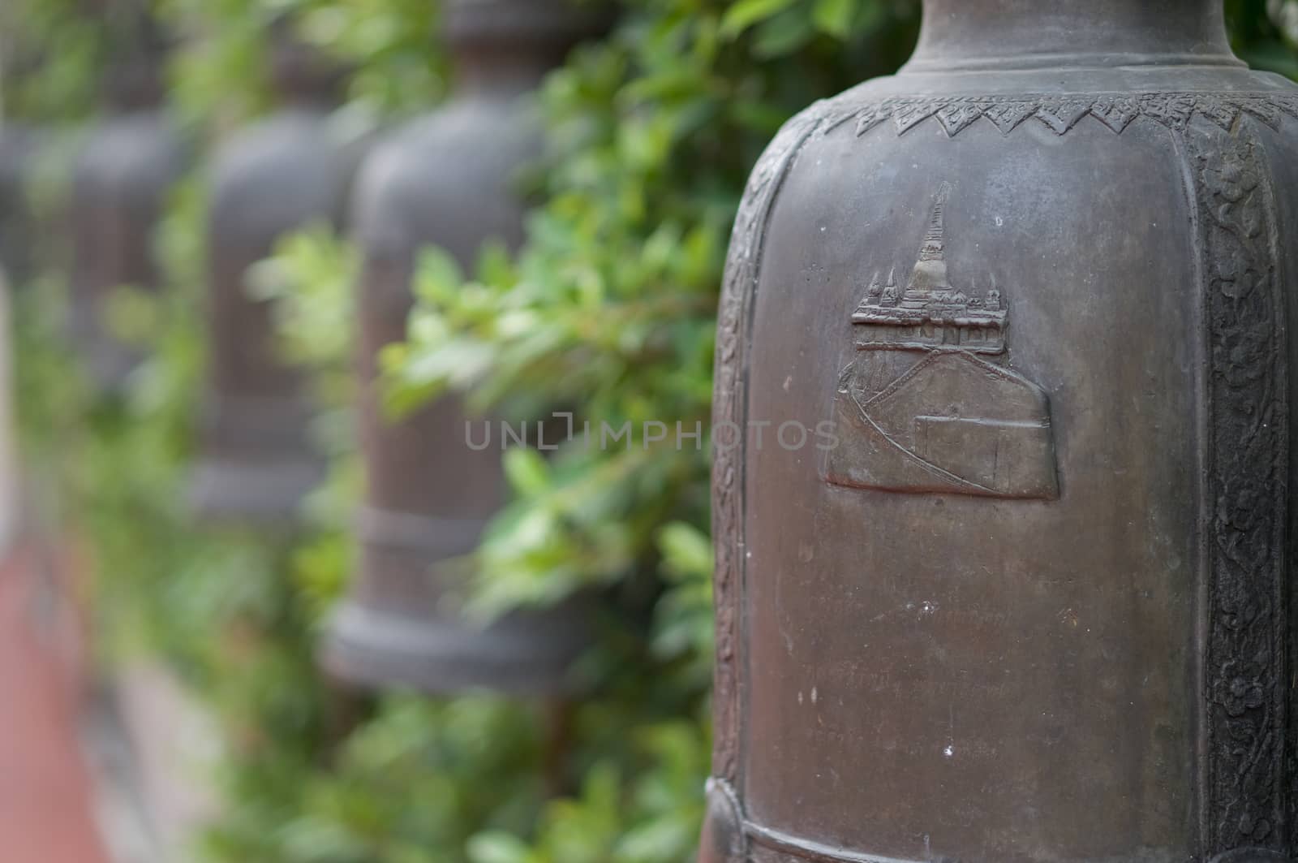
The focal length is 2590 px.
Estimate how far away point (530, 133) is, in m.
2.443
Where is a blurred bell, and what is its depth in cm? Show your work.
Location: (242, 324)
Edges: (238, 519), (289, 28)
Span in pixels = √((289 − 238)² + (519 − 28)²) = 494 px
Actual span ≈ 60.4 cm
Depth = focal length × actual span / span in pixels = 2590 × 60.4 / 494 = 316.7 cm
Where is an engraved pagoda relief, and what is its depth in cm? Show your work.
Location: (938, 391)
Edges: (943, 183), (971, 493)
Span in pixels = √((971 − 943)² + (493 − 183)²) = 311 px
Actual span ≈ 19.1 cm
Depth = focal length × actual span / span in pixels = 2590 × 19.1 / 311 = 159.1 cm
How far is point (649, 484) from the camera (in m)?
2.243
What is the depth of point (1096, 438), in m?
1.582
